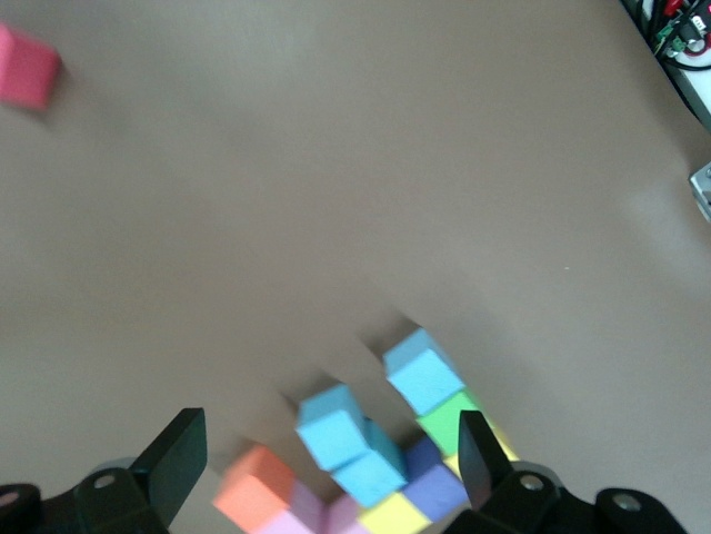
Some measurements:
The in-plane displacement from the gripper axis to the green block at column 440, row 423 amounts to 4.0 in right and 5.3 in down.
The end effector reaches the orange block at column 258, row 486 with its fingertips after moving 4.2 in left, 8.5 in down and 12.5 in forward.
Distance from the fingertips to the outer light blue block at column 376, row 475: 14.9 in.
